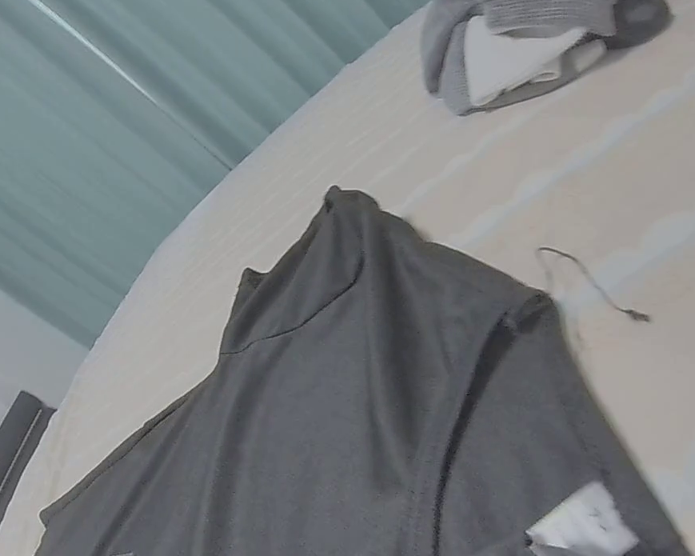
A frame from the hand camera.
Of pixel (645, 512) and pixel (500, 155), the camera is closer to pixel (645, 512).
From the viewpoint of this photo, pixel (644, 151) is 0.170 m away.
In camera coordinates, pixel (632, 136) has a depth of 0.182 m.
Pixel (403, 209) appears at a camera distance of 0.287 m.
The additional distance from the camera to pixel (226, 145), beyond pixel (627, 17), is 1.365 m.
Measured point to point, pixel (632, 136) and pixel (644, 151) are 0.016 m apart.
